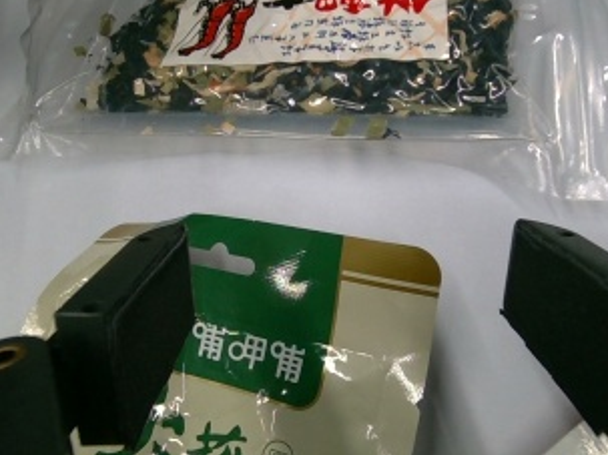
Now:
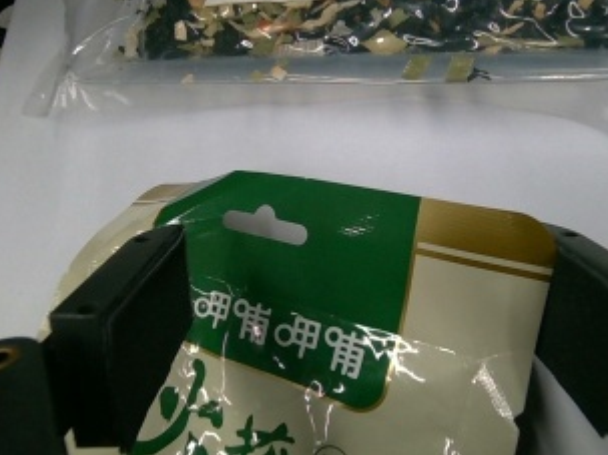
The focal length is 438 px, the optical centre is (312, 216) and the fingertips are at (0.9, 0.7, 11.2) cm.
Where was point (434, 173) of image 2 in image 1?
[359, 213]
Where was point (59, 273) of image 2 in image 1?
[25, 309]
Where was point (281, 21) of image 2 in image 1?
[230, 82]
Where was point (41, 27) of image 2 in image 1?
out of view
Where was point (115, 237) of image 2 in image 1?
[83, 271]
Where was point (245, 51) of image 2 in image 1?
[198, 107]
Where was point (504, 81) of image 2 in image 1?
[411, 139]
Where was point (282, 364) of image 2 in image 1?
[235, 375]
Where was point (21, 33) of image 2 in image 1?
out of view
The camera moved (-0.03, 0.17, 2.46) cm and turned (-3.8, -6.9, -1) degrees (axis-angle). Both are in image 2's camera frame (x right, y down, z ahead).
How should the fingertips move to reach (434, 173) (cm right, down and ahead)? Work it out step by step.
Same point in image 1: (359, 213)
Lens distortion: small
Without the rotation = (359, 213) rotated by (3.8, 6.9, 1) degrees = (414, 185)
Disparity in x = 414 - 434 = -20 px
Pixels from centre = 414 - 312 = 102 px
Depth = (focal length * move right - pixels from centre * move ahead) / disparity = (438 * (-0.03) - 102 * 2.46) / (-20) = (-13.14 - 250.92) / (-20) = -264.06 / (-20) = 13.2 cm
Right of the camera = (x - centre x) * depth / focal length = (434 - 312) * 13.2 / 438 = 3.7 cm
Down from the camera = (y - centre y) * depth / focal length = (173 - 216) * 13.2 / 438 = -1.3 cm
Offset = (right, down, depth) - fingertips = (3.7, -1.3, 13.2) - (0.9, 0.7, 11.2) = (2.8, -2.0, 2.0) cm
Between the fingers? no
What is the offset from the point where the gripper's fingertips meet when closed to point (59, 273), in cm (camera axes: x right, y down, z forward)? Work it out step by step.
Same point in image 1: (25, 309)
Lens distortion: small
Without the rotation = (25, 309) rotated by (3.8, 6.9, 1) degrees = (97, 270)
Disparity in x = 97 - 59 = 38 px
Pixels from centre = 97 - 312 = -215 px
Depth = (focal length * move right - pixels from centre * move ahead) / disparity = (438 * (-0.03) - (-215) * 2.46) / 38 = (-13.14 - (-528.9)) / 38 = 515.76 / 38 = 13.6 cm
Right of the camera = (x - centre x) * depth / focal length = (59 - 312) * 13.6 / 438 = -7.9 cm
Down from the camera = (y - centre y) * depth / focal length = (273 - 216) * 13.6 / 438 = 1.8 cm
Offset = (right, down, depth) - fingertips = (-7.9, 1.8, 13.6) - (0.9, 0.7, 11.2) = (-8.8, 1.1, 2.4) cm
Between the fingers? no
